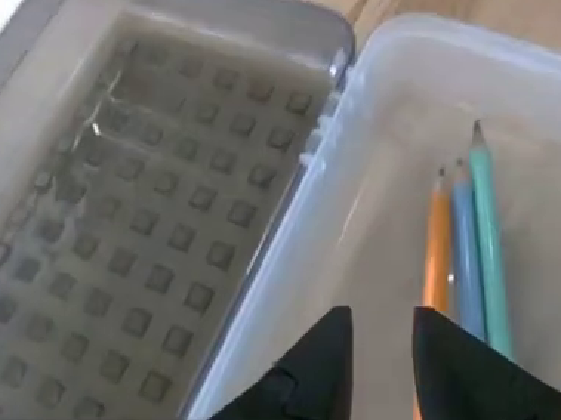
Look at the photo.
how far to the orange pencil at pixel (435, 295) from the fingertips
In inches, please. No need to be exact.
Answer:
2 inches.
